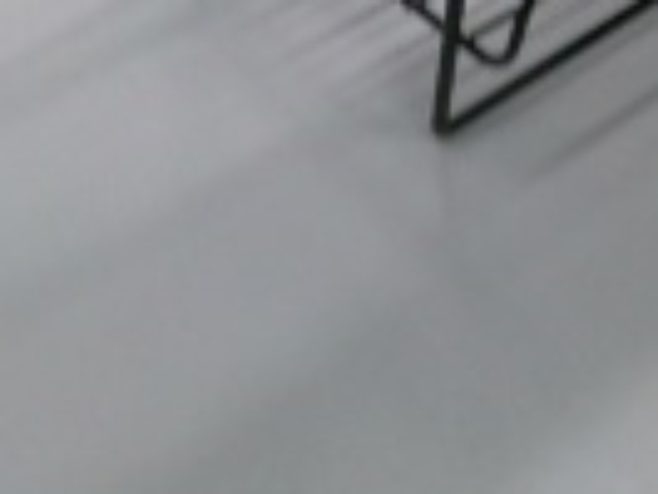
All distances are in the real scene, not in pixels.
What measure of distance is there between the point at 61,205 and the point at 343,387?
0.09 m

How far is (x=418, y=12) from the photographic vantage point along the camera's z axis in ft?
0.98

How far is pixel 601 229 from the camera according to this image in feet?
0.87

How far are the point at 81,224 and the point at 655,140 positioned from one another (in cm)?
15.0

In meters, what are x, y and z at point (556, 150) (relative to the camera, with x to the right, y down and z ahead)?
(0.059, -0.025, 0.282)

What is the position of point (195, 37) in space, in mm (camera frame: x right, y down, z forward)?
(-38, -60, 305)

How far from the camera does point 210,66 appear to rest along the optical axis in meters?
0.30

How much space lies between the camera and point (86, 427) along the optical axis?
22.9 centimetres

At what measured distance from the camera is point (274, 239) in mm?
261

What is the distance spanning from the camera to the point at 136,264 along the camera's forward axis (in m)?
0.26

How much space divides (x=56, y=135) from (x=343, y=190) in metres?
0.08

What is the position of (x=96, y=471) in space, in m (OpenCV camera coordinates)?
(-0.048, 0.047, 0.223)

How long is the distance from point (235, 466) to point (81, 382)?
40 mm

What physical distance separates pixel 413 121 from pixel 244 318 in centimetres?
7.6

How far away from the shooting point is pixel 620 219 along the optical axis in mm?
269

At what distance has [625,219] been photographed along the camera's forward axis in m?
0.27

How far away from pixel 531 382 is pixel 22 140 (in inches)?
5.65

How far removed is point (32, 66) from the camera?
0.30m
